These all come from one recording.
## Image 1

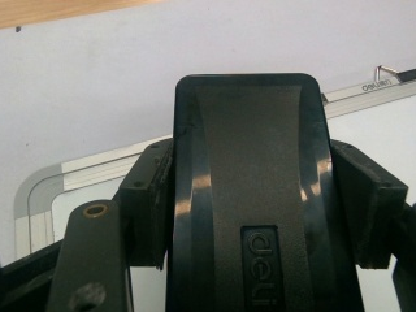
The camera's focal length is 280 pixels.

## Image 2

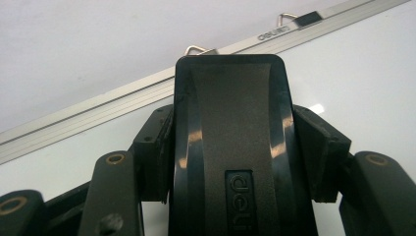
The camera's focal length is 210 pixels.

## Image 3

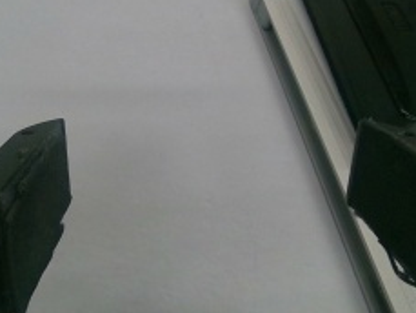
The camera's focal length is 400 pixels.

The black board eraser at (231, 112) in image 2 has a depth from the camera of 7.8 cm.
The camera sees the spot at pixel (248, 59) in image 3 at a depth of 21.6 cm.
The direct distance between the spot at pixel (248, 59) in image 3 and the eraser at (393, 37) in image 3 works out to 7.0 cm.
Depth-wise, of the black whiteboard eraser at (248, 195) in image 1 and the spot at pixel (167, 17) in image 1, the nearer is the black whiteboard eraser at (248, 195) in image 1.
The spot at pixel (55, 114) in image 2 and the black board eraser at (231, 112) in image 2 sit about 10.0 cm from each other.
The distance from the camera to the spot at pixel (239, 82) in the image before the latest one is 8.4 cm.
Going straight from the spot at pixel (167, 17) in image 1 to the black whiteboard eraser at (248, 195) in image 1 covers 20.5 cm.
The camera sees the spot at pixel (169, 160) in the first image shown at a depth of 8.0 cm.
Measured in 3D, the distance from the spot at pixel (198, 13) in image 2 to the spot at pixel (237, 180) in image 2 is 13.8 cm.
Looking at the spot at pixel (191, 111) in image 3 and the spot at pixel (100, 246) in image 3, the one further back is the spot at pixel (191, 111) in image 3.
